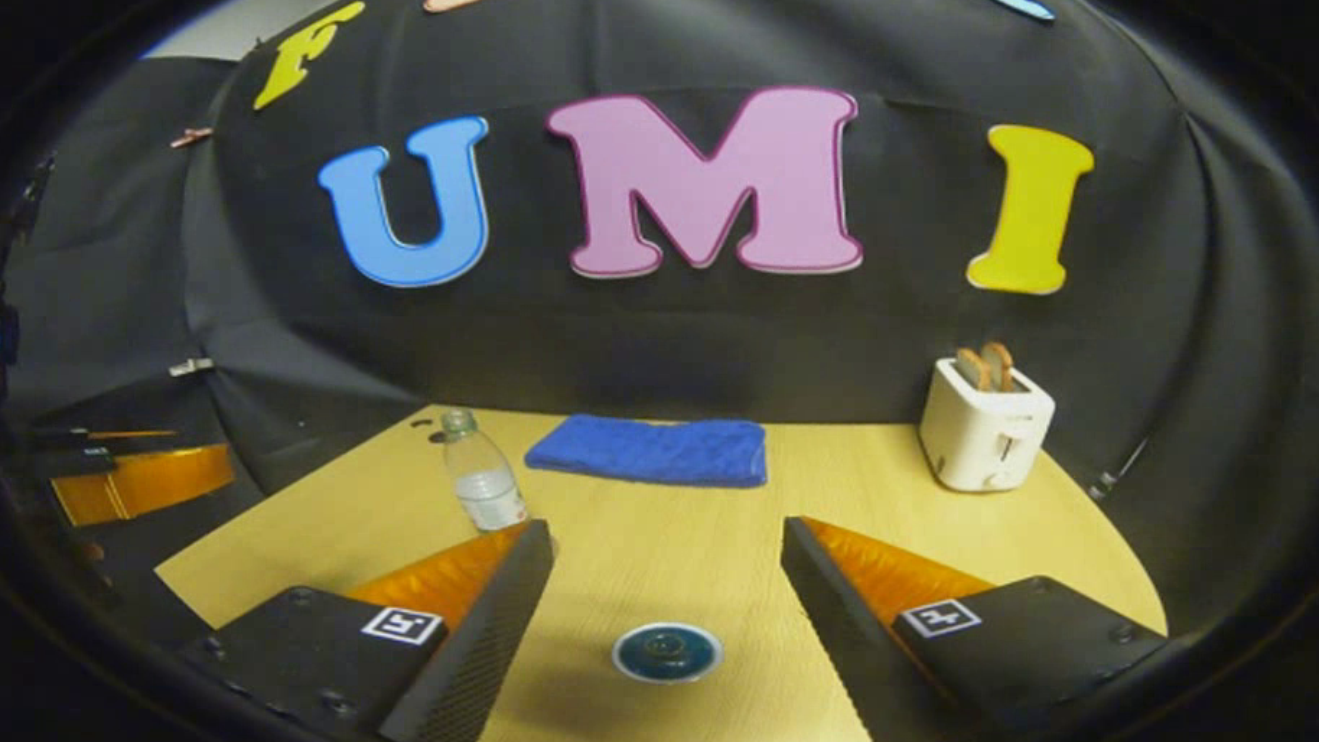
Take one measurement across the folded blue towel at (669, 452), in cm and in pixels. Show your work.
Real size: about 35.7 cm
Endpoints: (532, 448), (765, 455)
Size in the image = sqrt((765 - 532)^2 + (455 - 448)^2) = 233 px
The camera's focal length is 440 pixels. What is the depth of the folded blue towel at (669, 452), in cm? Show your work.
Distance from the camera = focal length * real size / size in the image = 440 * 35.7 / 233 = 67.4 cm
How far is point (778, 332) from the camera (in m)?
0.573
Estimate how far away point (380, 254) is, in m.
0.561
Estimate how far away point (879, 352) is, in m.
0.567
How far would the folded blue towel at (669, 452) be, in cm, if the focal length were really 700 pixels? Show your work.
Distance from the camera = focal length * real size / size in the image = 700 * 35.7 / 233 = 107.3 cm
